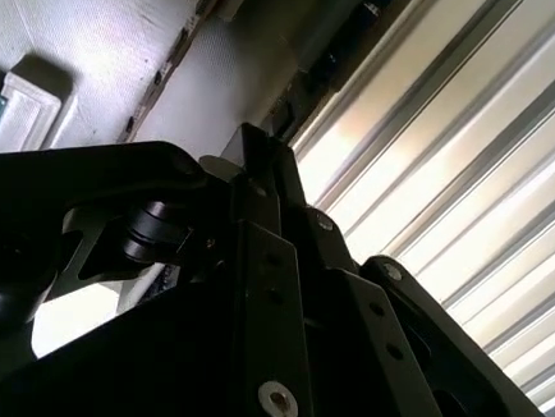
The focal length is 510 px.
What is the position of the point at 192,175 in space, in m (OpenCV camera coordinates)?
(-0.018, -0.007, 0.107)

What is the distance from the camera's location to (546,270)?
225 mm

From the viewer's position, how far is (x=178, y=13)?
5.69 inches

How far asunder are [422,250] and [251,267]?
0.472 feet

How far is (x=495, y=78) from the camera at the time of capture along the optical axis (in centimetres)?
17.2

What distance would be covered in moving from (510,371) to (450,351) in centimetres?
18.8

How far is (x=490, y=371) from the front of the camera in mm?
98

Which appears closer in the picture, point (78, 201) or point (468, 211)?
point (78, 201)

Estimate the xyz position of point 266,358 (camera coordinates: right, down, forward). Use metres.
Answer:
(-0.002, 0.020, 0.068)

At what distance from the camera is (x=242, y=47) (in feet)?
0.501

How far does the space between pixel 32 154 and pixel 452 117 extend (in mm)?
141

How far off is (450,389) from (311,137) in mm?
102

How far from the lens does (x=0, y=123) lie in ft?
0.486

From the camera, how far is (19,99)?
0.144m

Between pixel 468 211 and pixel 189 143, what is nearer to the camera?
pixel 189 143

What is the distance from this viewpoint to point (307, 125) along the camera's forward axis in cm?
17.4

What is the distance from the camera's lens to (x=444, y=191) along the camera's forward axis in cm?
19.7

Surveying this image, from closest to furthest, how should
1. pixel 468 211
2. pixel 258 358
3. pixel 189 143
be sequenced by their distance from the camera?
pixel 258 358, pixel 189 143, pixel 468 211

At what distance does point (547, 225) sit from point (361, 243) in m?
0.075

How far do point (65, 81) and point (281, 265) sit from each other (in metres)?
0.104

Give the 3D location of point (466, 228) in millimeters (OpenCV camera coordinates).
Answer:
(75, 8, 209)

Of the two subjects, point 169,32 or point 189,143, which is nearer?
point 169,32

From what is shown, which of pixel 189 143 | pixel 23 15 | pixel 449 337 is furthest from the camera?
pixel 189 143
